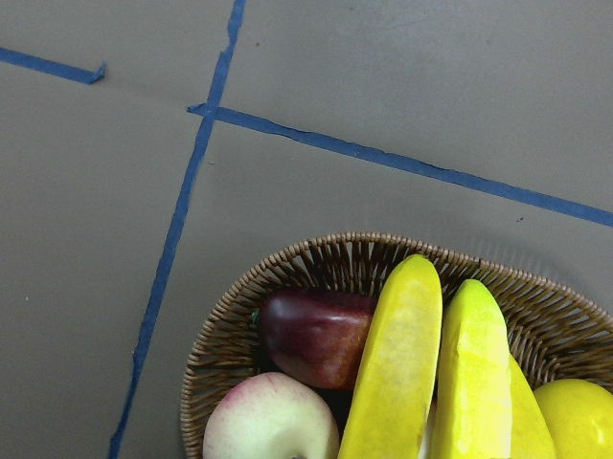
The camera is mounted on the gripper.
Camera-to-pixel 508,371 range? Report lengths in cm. 24.7
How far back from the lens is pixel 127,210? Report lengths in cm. 33.2
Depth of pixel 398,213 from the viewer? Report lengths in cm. 32.6
